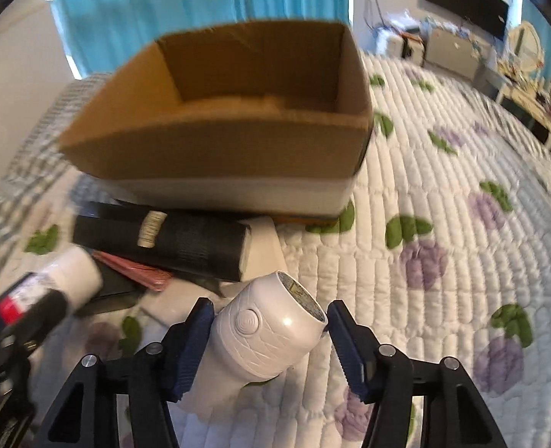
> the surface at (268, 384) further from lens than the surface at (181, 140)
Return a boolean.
True
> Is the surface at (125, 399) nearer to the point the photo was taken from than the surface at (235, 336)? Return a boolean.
False
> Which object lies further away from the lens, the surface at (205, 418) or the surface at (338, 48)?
It's the surface at (338, 48).
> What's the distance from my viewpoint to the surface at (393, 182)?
Roughly 7.9 inches.
